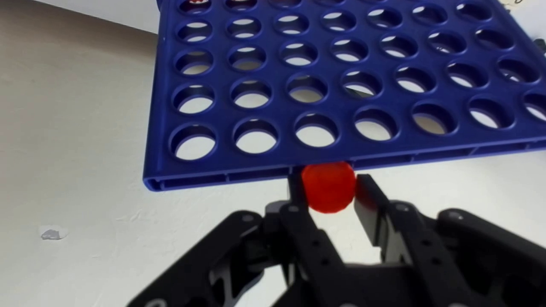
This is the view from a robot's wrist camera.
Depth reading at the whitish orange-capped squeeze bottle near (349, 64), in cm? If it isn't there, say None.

None

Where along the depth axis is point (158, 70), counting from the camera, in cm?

18.6

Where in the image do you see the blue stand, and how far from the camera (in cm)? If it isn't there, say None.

(335, 102), 18.2 centimeters

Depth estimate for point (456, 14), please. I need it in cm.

23.2

